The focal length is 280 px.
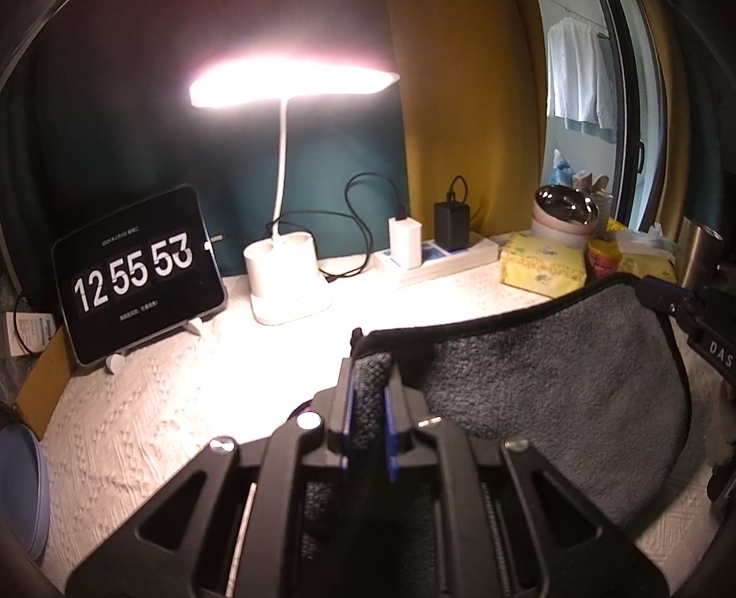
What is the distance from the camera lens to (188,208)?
0.312m

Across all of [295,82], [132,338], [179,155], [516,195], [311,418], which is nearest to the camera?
[311,418]

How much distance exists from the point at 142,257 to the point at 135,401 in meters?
0.183

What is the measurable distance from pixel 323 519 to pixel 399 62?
463 millimetres

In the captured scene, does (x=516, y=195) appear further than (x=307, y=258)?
Yes

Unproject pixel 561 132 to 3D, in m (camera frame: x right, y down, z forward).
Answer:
(1.626, -1.368, 1.616)

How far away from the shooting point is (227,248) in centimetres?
38.2

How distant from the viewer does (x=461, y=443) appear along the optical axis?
0.066 metres

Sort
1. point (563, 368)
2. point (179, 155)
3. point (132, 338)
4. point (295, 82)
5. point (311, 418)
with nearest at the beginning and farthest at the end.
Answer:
point (311, 418) < point (563, 368) < point (295, 82) < point (132, 338) < point (179, 155)

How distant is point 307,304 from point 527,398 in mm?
274

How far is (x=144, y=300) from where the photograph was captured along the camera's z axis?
0.917ft

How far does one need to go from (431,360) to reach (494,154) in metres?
0.383

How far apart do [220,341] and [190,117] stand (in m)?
0.301

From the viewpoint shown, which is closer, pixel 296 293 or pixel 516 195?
pixel 296 293

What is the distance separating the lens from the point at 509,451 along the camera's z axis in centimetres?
6.0

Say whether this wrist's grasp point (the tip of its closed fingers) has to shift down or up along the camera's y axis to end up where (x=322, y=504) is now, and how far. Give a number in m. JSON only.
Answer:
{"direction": "down", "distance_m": 0.040}

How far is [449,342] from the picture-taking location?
0.144m

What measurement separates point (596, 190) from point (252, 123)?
24.33 inches

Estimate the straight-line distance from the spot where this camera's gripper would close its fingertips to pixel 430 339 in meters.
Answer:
0.036

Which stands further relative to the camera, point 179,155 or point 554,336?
point 179,155

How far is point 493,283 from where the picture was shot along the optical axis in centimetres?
36.5

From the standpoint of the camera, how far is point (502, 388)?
0.424 ft

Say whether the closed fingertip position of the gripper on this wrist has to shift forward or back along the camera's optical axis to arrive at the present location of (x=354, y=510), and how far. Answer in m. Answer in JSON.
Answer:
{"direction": "back", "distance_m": 0.044}

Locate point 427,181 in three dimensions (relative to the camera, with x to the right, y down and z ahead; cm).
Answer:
(9.7, -18.3, 41.1)

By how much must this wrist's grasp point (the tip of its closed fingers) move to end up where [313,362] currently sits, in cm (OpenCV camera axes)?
(-5.0, 2.9, 13.7)

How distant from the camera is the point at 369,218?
0.403m

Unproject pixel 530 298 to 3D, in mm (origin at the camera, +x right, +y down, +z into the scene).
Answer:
(217, 1, 327)
